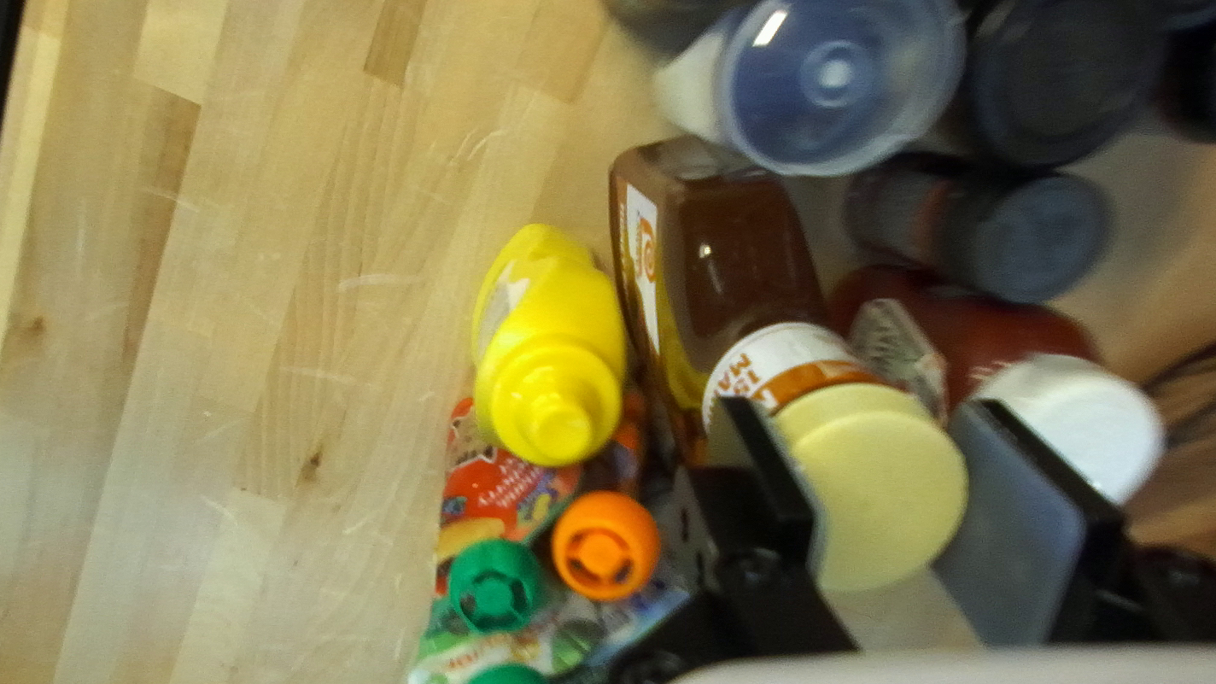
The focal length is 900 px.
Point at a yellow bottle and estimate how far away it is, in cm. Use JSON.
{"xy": [548, 324], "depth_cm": 28.2}
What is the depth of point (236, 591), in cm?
45.3
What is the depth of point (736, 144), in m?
0.25
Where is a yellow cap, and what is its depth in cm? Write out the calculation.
Position in the image: (878, 459)
Edges: (853, 384), (904, 575)
Apparent size = √((904 - 853)² + (575 - 384)²) = 198 px
Actual size ≈ 3.5 cm
Depth = focal length × actual size / apparent size = 900 × 3.5 / 198 = 15.9 cm
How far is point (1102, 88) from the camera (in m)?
0.25
